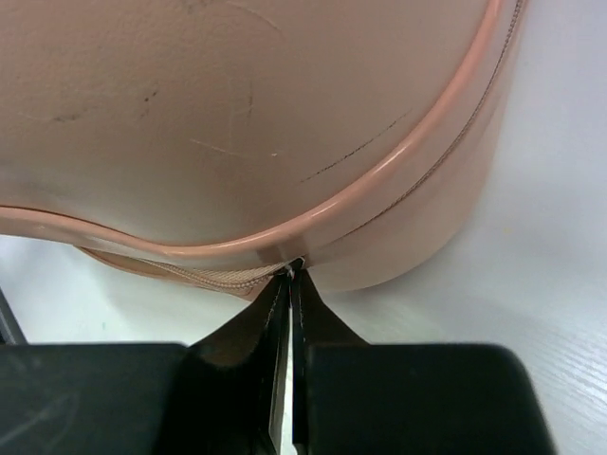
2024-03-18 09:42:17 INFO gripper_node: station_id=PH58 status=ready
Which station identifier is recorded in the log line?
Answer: PH58
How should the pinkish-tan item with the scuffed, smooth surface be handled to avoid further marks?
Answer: Gently, without scraping its surface
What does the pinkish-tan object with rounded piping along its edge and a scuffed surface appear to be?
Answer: A leather-like bag
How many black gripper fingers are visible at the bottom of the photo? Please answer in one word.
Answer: Two
Depth of the luggage at 237,114 from the viewer (inches)? A rough figure will do.
Answer: roughly 3 in
